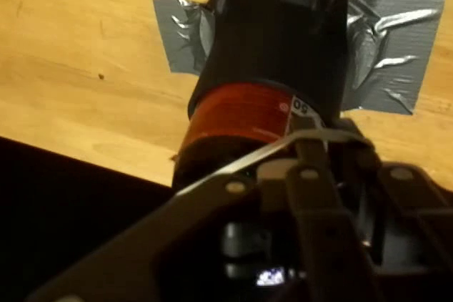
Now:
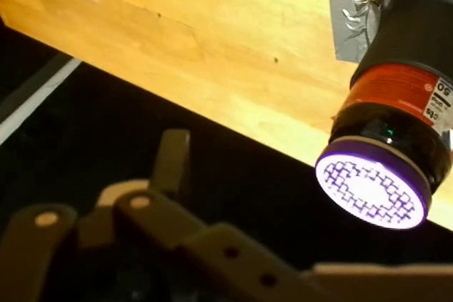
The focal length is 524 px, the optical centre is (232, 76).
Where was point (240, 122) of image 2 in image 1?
[71, 147]
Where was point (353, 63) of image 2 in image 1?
[191, 75]
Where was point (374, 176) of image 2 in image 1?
hidden
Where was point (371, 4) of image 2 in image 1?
[203, 9]
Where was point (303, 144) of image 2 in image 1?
[148, 163]
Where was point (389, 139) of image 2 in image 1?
hidden
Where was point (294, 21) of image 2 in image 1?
[116, 31]
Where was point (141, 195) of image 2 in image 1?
on the gripper
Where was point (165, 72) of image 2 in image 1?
out of view
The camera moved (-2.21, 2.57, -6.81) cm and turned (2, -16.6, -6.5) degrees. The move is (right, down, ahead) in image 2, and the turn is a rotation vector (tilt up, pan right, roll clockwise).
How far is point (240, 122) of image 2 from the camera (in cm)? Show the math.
In image 1: (71, 147)
Lens distortion: small
With the camera's turn undone = (71, 147) rotated by (-2, 16.6, 6.5) degrees = (219, 153)
Shift in y = 153 - 122 = 31 px
Pixels from centre = 153 - 76 = 77 px
Depth = (focal length * move down - pixels from centre * move ahead) / shift = (524 * 2.57 - 77 * (-6.81)) / 31 = (1346.68 - (-524.37)) / 31 = 1871.05 / 31 = 60.4 cm
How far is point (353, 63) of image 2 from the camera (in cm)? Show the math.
In image 1: (191, 75)
Lens distortion: small
With the camera's turn undone = (191, 75) rotated by (-2, 16.6, 6.5) degrees = (344, 98)
Shift in y = 98 - 63 = 35 px
Pixels from centre = 98 - 76 = 22 px
Depth = (focal length * move down - pixels from centre * move ahead) / shift = (524 * 2.57 - 22 * (-6.81)) / 35 = (1346.68 - (-149.82)) / 35 = 1496.5 / 35 = 42.8 cm
